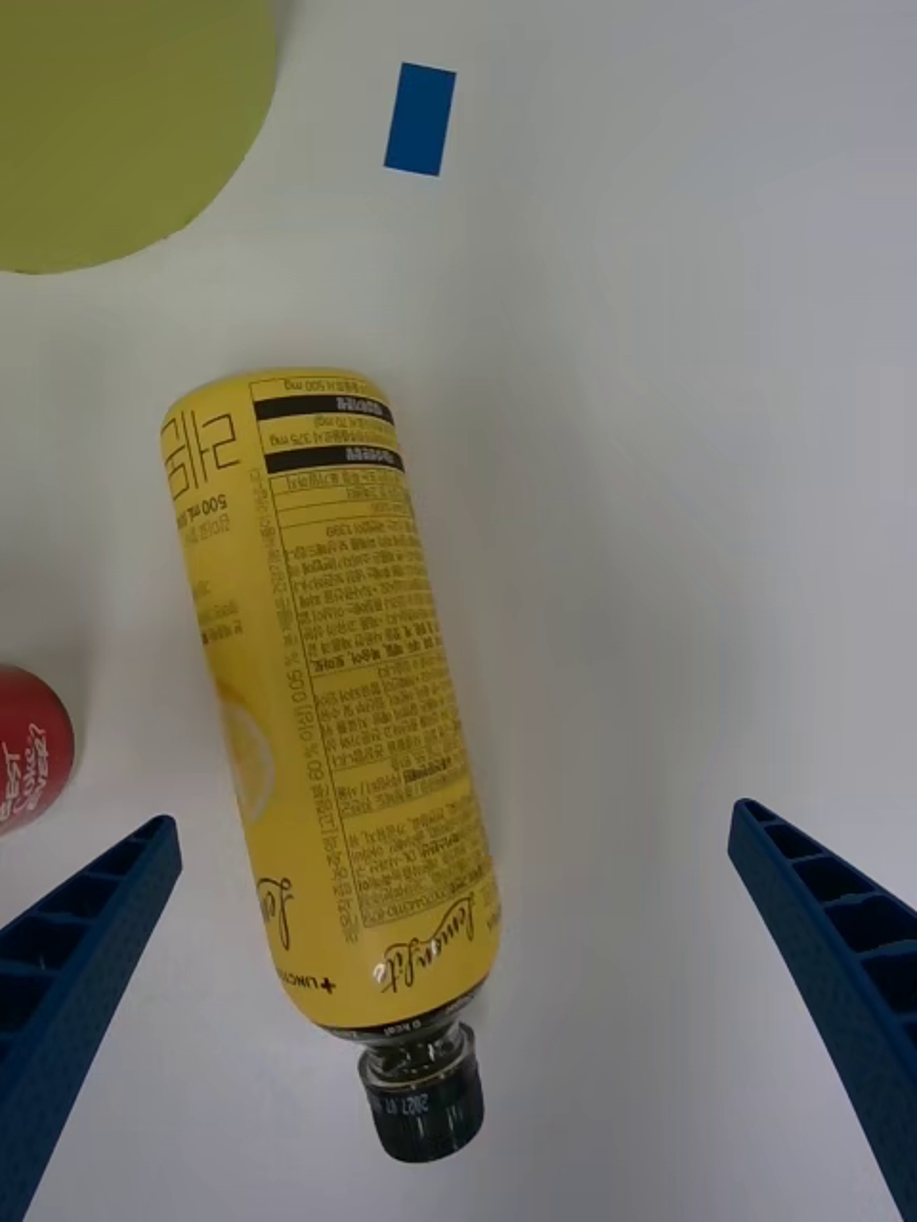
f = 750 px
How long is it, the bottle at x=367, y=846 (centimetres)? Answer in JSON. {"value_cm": 20.3}
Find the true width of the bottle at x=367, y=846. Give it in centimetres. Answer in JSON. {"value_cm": 5.9}
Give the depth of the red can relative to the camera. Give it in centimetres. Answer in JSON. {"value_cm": 21.0}
